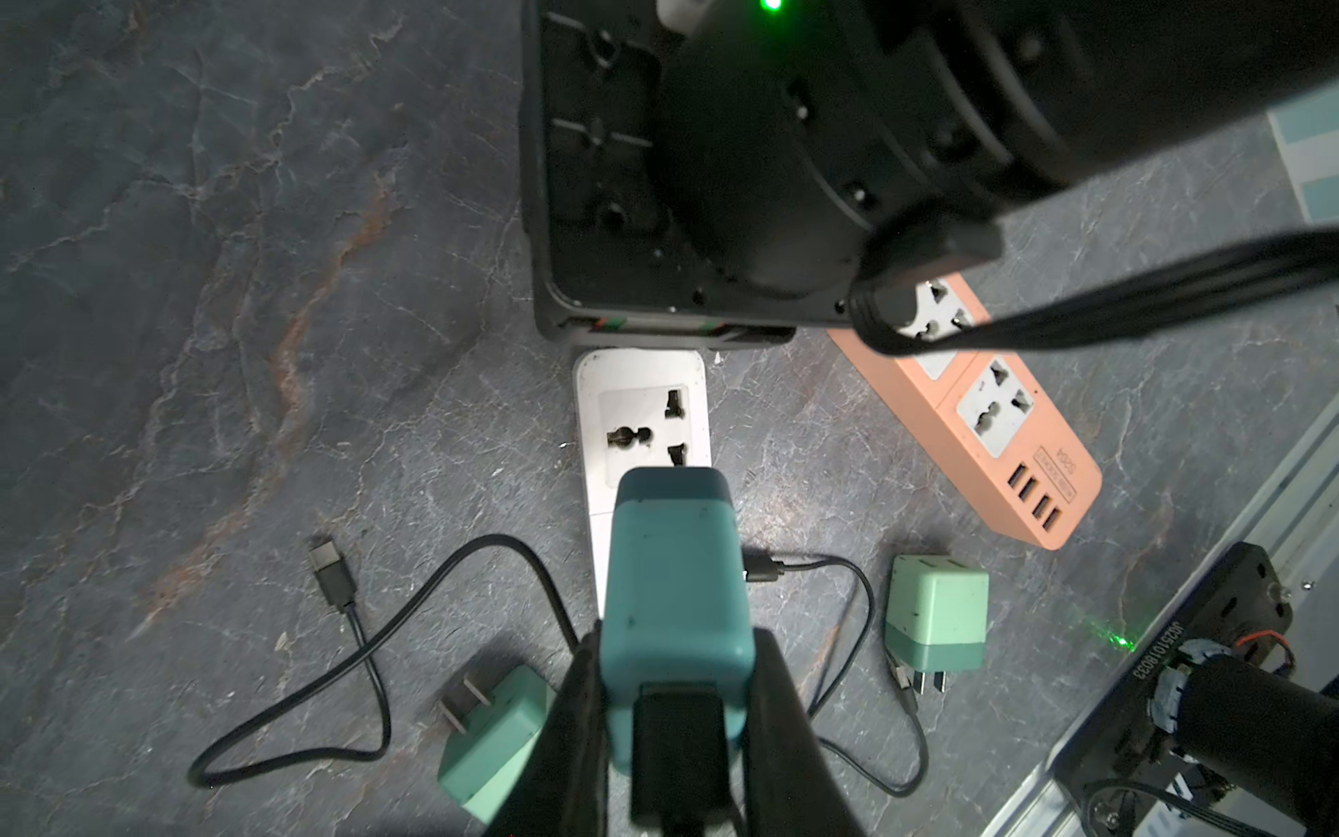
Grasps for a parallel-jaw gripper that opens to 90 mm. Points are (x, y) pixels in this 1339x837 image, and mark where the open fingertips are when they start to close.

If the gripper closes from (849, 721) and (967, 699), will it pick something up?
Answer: No

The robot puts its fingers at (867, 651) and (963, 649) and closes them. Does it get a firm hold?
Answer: Yes

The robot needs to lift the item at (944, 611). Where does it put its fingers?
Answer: [[872, 550], [948, 677]]

